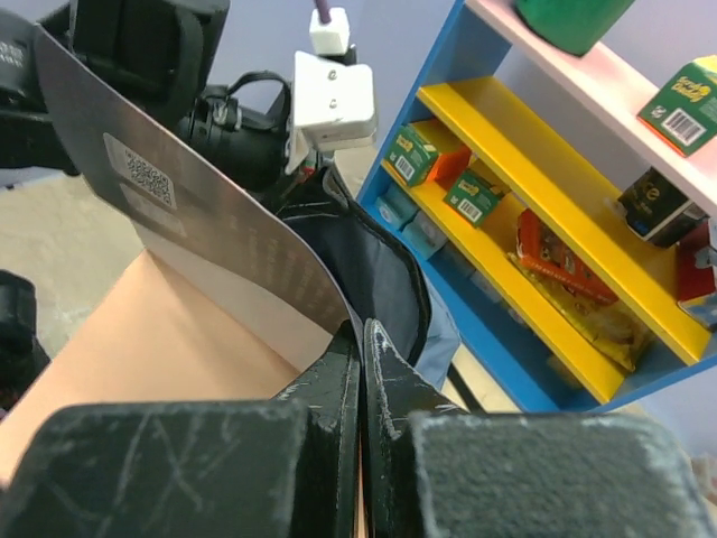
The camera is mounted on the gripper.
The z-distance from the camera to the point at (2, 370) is 40 centimeters.
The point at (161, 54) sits 23 centimeters from the camera.
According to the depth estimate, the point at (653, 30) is 61 centimeters from the camera.
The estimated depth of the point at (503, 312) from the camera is 80 centimeters.
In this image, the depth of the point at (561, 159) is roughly 65 centimeters.
